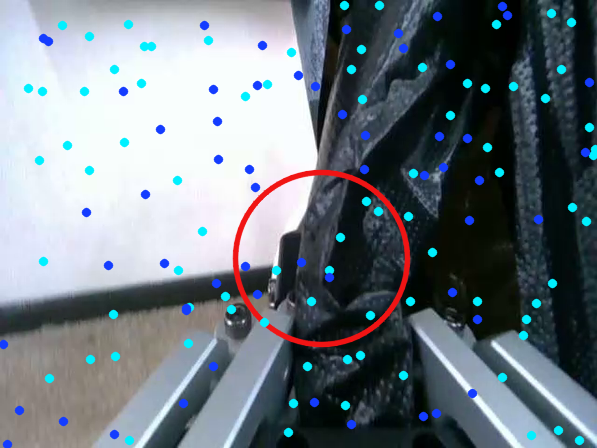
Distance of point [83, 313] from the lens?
~519 millimeters.
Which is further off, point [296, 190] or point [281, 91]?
Point [296, 190].
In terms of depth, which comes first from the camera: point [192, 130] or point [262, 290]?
Point [192, 130].
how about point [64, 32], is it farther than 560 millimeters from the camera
No.
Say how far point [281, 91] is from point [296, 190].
~137 millimeters.
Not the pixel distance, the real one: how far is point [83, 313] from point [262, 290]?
~315 millimeters.
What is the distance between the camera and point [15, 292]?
~467 millimeters.
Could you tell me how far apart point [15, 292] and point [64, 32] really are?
~339 millimeters.
